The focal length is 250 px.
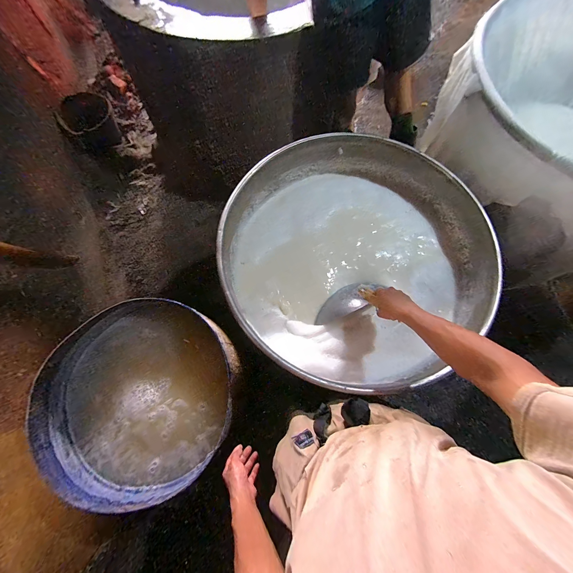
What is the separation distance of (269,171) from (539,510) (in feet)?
3.005

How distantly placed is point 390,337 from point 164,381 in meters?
0.722

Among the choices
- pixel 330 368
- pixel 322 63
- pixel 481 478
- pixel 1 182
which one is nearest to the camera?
pixel 481 478

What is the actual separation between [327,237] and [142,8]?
1.063m

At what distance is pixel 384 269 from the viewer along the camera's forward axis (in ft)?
2.745

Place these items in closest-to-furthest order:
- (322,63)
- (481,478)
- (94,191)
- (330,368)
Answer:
(481,478), (330,368), (322,63), (94,191)

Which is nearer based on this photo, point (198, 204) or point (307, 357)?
point (307, 357)

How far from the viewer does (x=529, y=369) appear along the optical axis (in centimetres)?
35.0

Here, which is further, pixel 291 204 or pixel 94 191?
pixel 94 191

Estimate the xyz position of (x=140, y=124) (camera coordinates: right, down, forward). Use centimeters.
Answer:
(-105.6, -117.0, 180.4)

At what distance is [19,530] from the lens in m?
0.703

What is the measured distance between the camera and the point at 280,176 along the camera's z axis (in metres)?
0.889

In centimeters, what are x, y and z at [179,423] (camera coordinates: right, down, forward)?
(-33.9, 43.6, 79.6)

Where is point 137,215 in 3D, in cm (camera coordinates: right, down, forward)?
(-94.5, -44.9, 159.1)

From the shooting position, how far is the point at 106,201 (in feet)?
5.129

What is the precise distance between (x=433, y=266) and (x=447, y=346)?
457mm

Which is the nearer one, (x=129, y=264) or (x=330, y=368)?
(x=330, y=368)

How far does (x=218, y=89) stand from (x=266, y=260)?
2.579ft

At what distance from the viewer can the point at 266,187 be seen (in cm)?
88.1

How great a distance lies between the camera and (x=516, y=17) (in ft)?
2.689

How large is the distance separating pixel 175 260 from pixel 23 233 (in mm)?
671

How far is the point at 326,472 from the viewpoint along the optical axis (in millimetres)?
345

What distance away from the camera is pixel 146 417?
778 millimetres
